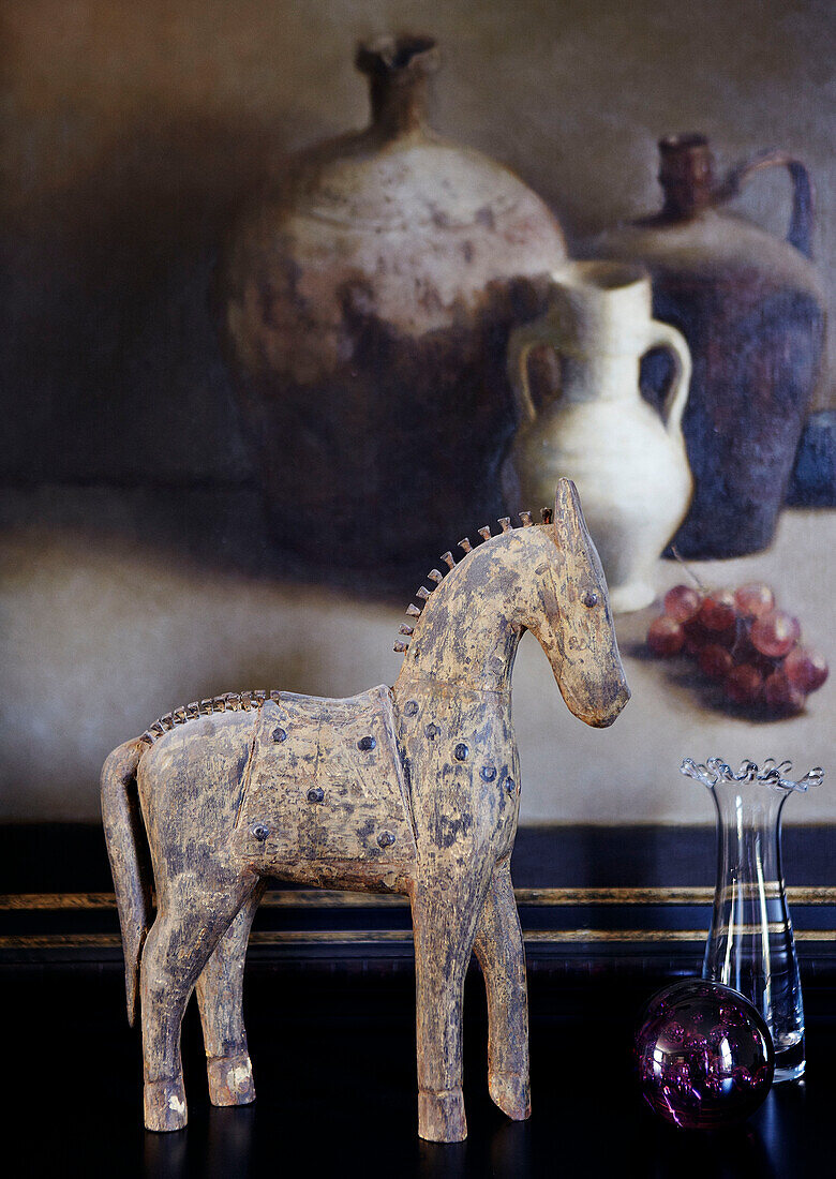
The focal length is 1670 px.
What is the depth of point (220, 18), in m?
1.288
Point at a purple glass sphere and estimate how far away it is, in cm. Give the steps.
Location: (703, 1056)
Endpoints: (683, 982), (722, 1124)
Apparent span = √((722 - 683)² + (1124 - 982)²) = 147 px
Actual span ≈ 9.2 cm
Distance from the camera = focal length · actual span / apparent span = 1670 · 9.2 / 147 = 104.5 cm
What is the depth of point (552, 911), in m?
1.244
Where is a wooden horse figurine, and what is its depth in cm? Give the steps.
Location: (361, 815)
Endpoints: (144, 1064), (597, 555)
Apparent span = √((597 - 144)² + (1064 - 555)²) = 681 px
Actual span ≈ 42.4 cm
Distance from the camera = focal length · actual span / apparent span = 1670 · 42.4 / 681 = 104.0 cm
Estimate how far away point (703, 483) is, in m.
1.266
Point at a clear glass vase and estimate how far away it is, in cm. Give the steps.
Location: (756, 898)
Endpoints: (744, 762), (777, 1080)
Apparent span = √((777 - 744)² + (1080 - 762)²) = 320 px
Actual span ≈ 21.9 cm
Distance from the camera = focal length · actual span / apparent span = 1670 · 21.9 / 320 = 114.3 cm
